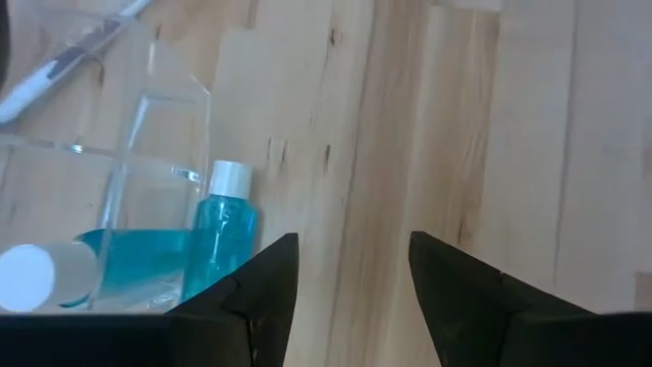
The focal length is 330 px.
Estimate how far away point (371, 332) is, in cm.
18.8
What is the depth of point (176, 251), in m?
0.18
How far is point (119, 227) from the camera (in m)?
0.21
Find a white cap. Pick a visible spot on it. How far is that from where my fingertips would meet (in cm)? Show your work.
Where the fingertips would meet: at (358, 244), depth ≈ 11.0 cm
White cap: at (231, 172), depth ≈ 18.6 cm
Forward = object depth − fingertip depth = 18.6 − 11.0 = 7.6 cm
Right of the fingertips ≈ -6.5 cm
Down from the fingertips ≈ -2.7 cm
Distance = √(forward² + right² + down²) = √(7.6² + (-6.5)² + (-2.7)²) = 10.4 cm
